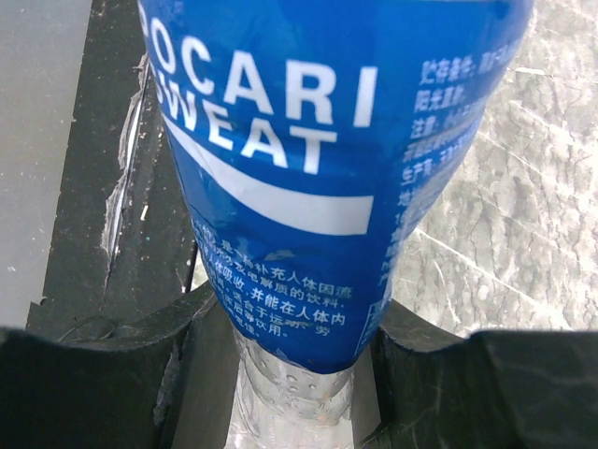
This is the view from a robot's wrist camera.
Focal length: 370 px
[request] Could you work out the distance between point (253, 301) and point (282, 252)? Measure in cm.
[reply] 1.6 centimeters
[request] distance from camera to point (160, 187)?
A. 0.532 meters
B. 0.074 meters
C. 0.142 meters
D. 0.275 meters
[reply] D
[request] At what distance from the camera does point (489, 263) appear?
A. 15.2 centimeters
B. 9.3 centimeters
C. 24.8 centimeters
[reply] C
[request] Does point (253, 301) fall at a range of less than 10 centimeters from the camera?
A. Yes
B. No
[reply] A
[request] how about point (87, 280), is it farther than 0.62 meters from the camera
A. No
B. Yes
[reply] A
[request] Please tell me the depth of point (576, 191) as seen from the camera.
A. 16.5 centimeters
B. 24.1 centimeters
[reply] B
